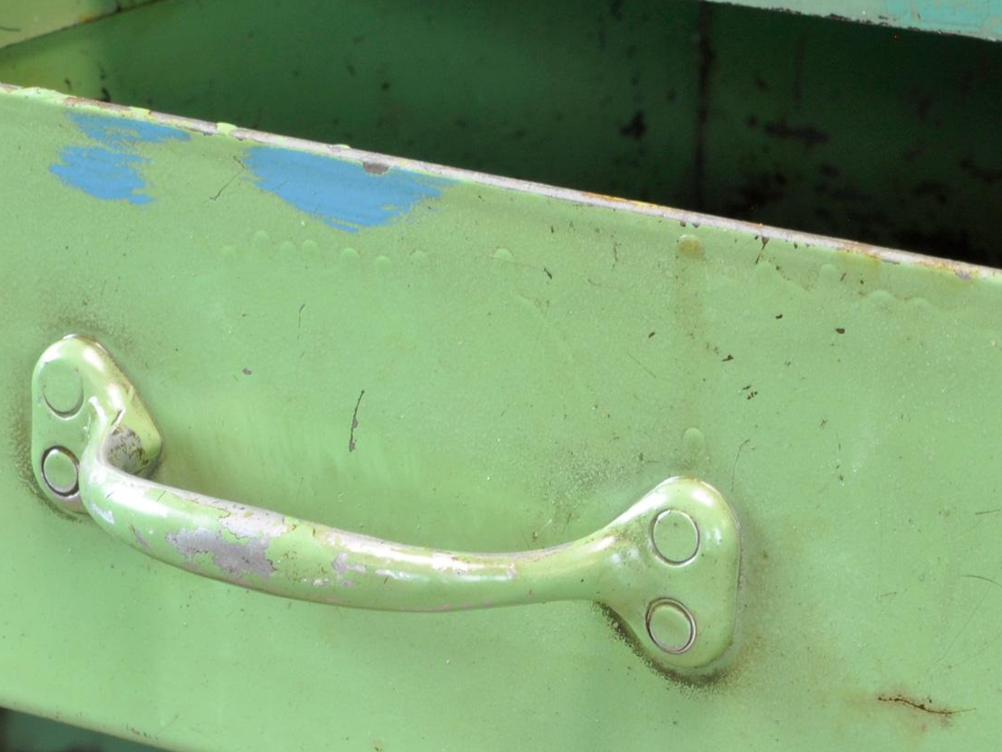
### How long is the curved pull handle located at column 368, row 571, as best you can tell? Reply in plain English.
Looks like 14.5 centimeters.

### what depth is the curved pull handle located at column 368, row 571 at
Reply in plain English.
It's about 56.0 centimeters away.

